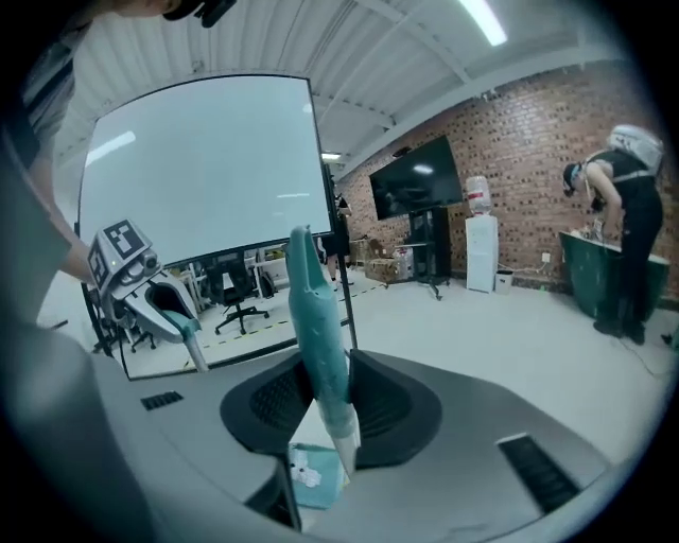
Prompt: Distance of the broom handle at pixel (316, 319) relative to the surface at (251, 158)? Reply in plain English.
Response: That's roughly 0.70 metres.

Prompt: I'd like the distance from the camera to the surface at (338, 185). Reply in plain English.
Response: The surface at (338, 185) sits about 4.03 metres away.

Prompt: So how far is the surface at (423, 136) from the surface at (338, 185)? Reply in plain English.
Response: Approximately 2.59 metres.

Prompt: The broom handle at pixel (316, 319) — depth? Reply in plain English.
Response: Roughly 0.07 metres from the viewpoint.

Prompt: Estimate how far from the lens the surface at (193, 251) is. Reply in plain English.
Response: Depth: 0.46 metres.

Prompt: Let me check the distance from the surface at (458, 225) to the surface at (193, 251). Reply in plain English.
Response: They're about 2.59 metres apart.

